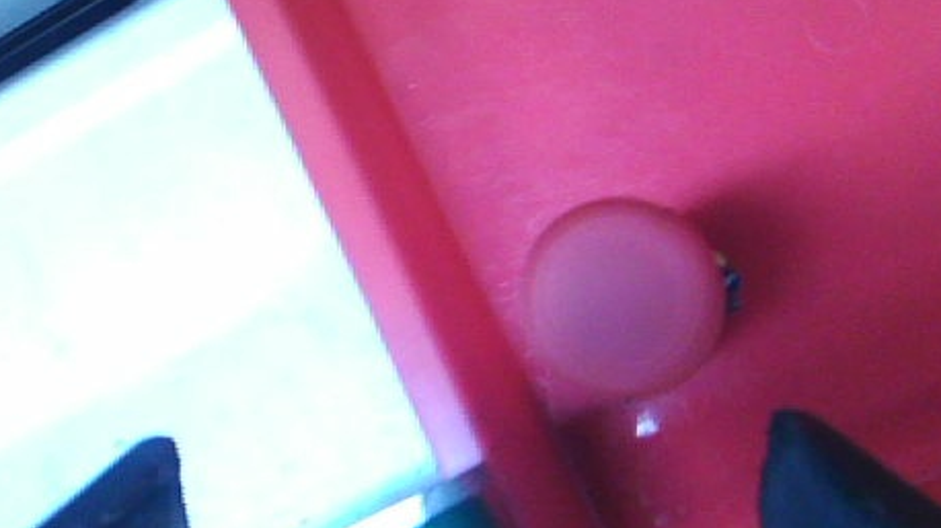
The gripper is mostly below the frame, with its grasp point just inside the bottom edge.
Operator: In the left-right direction, how far is the red tray at (792,3) from the fingers? Measure in inches. A rough figure will do.
Robot: right: 3 inches
Operator: Up or down in the image to point at the red tray at (792,3)?
Robot: up
Operator: Report the distance the red tray at (792,3) lies ahead of the fingertips along the gripper's heading. Measure in inches. A rough figure will do.
Robot: 7 inches
